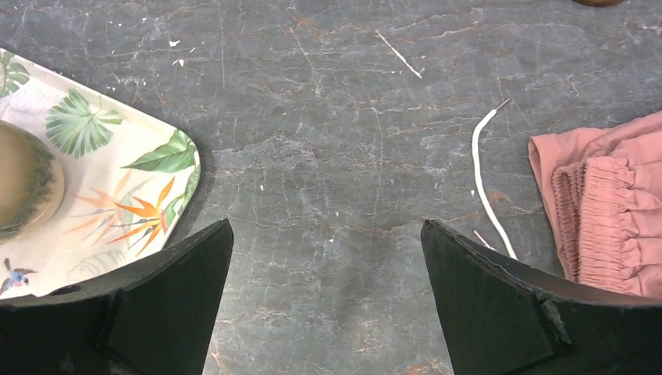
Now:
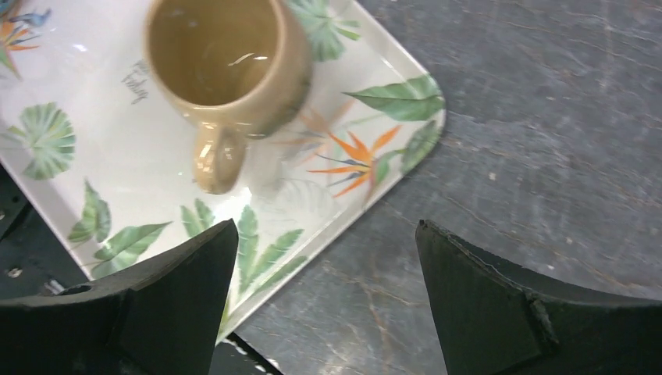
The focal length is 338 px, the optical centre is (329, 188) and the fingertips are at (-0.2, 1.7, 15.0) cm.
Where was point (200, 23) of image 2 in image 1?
out of view
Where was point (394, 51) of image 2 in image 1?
[151, 121]
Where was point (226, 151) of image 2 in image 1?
out of view
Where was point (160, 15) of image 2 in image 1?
out of view
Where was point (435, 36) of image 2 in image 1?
[184, 99]
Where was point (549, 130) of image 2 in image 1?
[291, 137]
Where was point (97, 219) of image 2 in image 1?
out of view
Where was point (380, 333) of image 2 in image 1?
[216, 360]
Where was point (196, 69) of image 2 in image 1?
out of view
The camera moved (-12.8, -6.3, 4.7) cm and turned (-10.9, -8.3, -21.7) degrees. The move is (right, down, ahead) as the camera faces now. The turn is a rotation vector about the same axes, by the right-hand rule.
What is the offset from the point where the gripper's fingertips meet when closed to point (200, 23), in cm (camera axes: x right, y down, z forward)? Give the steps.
Match in image 1: out of view, so can't triangulate
Depth ≈ 21.7 cm
Right of the camera ≈ -8.4 cm
Down from the camera ≈ -10.7 cm
Offset = (right, down, depth) - fingertips = (-8.4, -10.7, 21.7) - (-0.2, 1.7, 15.0) = (-8.2, -12.4, 6.7) cm
Between the fingers? no
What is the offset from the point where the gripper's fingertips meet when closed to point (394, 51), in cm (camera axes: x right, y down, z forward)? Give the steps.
Match in image 1: (151, 121)
Lens distortion: small
Corrected for the turn = (151, 121) rotated by (10.9, 8.3, 21.7) degrees = (247, 4)
Parallax in x = 247 - 394 = -147 px
Pixels from centre = 247 - 329 = -82 px
Depth = (focal length · move right - pixels from centre · move ahead) / parallax = (338 · (-12.8) - (-82) · 4.7) / (-147) = (-4326.4 - (-385.4)) / (-147) = -3941 / (-147) = 26.8 cm
Right of the camera = (x - centre x) · depth / focal length = (394 - 329) · 26.8 / 338 = 5.2 cm
Down from the camera = (y - centre y) · depth / focal length = (51 - 188) · 26.8 / 338 = -10.9 cm
Offset = (right, down, depth) - fingertips = (5.2, -10.9, 26.8) - (-0.2, 1.7, 15.0) = (5.4, -12.6, 11.8) cm
Between the fingers? no
